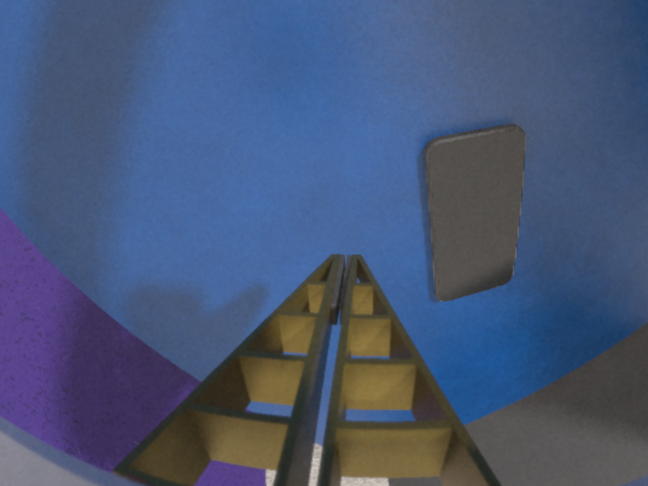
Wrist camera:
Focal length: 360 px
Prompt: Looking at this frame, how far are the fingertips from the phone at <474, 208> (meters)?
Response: 0.133

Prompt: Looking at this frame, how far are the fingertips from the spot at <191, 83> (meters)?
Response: 0.130

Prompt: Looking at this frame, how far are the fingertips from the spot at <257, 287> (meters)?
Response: 0.148

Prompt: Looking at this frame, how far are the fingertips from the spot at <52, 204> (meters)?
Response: 0.224

